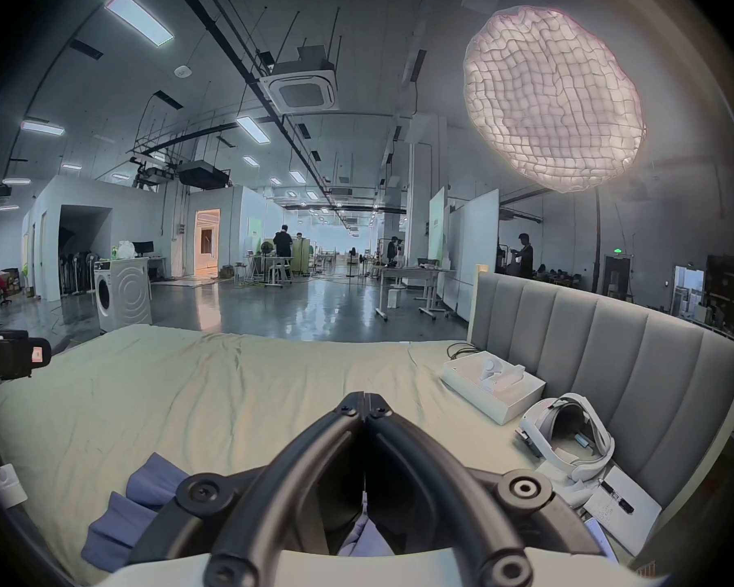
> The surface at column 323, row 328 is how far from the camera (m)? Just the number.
2.79
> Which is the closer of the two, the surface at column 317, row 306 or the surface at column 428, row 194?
surface at column 317, row 306
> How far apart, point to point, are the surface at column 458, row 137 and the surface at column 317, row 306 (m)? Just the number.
6.52
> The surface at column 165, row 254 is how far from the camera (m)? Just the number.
5.35
